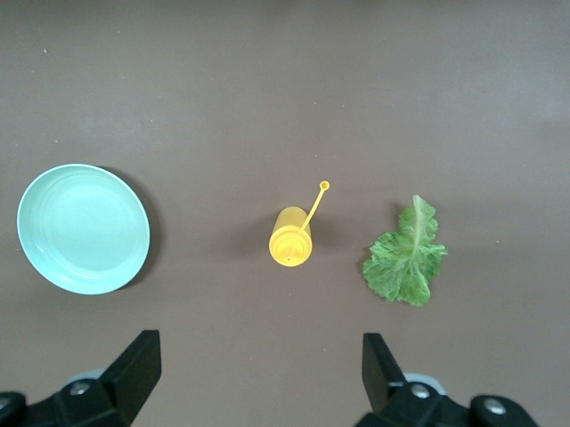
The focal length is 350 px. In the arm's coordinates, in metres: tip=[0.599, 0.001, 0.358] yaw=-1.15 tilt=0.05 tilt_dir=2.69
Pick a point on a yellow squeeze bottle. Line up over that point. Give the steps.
Yellow squeeze bottle: at (289, 242)
Going straight down, the gripper lands at: (282, 241)
Error right in the picture: about 0.008 m
Error up in the picture: about 0.000 m
Picture right, in the arm's axes = (cos(yaw), sin(yaw)) = (cos(-1.15), sin(-1.15)) = (0.408, -0.913)
Picture up, in the arm's axes = (-sin(yaw), cos(yaw)) = (0.913, 0.408)
Move = error right * picture right + error up * picture up = 0.008 * (0.408, -0.913) + 0.000 * (0.913, 0.408) = (0.003, -0.007) m
Goal = tip + move = (0.599, 0.001) + (0.003, -0.007) = (0.602, -0.006) m
Distance to move = sqrt(0.003^2 + (-0.007)^2) = 0.008 m
Lined up already (within 0.02 m)? 0.008 < 0.02, so yes
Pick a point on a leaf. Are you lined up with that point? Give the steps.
Leaf: at (401, 267)
Going straight down, the gripper lands at: (282, 241)
Error right in the picture: about 0.169 m
Error up in the picture: about -0.071 m
Picture right, in the arm's axes = (cos(yaw), sin(yaw)) = (cos(-1.15), sin(-1.15)) = (0.408, -0.913)
Picture up, in the arm's axes = (-sin(yaw), cos(yaw)) = (0.913, 0.408)
Move = error right * picture right + error up * picture up = 0.169 * (0.408, -0.913) + (-0.071) * (0.913, 0.408) = (0.004, -0.183) m
Goal = tip + move = (0.599, 0.001) + (0.004, -0.183) = (0.603, -0.182) m
Distance to move = sqrt(0.004^2 + (-0.183)^2) = 0.183 m
Lined up (within 0.02 m)? 0.183 >= 0.02, so no
